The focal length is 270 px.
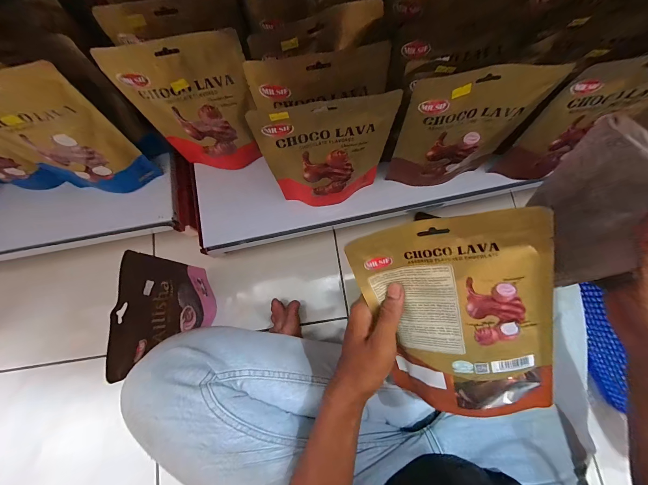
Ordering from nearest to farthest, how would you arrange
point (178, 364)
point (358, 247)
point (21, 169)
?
1. point (358, 247)
2. point (178, 364)
3. point (21, 169)

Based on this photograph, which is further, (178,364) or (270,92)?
(270,92)

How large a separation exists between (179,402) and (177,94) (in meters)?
0.388

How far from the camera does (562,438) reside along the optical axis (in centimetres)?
36.5

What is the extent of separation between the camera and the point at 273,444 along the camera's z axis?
0.319 meters

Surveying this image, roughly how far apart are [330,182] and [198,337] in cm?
28.9

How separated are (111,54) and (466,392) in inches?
22.18

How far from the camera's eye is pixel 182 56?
1.119 feet

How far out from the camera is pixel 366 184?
506mm

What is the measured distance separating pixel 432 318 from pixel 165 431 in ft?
1.000

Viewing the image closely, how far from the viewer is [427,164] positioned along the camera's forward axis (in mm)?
439

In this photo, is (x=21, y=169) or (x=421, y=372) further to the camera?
(x=21, y=169)

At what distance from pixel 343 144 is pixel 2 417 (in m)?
0.952

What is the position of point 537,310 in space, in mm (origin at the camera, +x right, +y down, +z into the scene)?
(192, 61, 247)

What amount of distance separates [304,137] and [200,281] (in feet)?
1.216

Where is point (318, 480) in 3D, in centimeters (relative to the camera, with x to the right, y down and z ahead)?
(-0.6, 24.9, 28.7)

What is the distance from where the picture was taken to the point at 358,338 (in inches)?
11.64

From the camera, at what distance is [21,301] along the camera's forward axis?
0.722m

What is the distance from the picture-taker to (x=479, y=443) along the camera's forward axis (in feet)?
1.217

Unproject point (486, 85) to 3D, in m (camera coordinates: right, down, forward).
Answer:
(0.188, -0.182, 0.317)

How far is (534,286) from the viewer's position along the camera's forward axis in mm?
240

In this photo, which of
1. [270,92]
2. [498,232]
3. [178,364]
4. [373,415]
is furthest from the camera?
[373,415]

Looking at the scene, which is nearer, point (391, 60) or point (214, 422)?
point (214, 422)
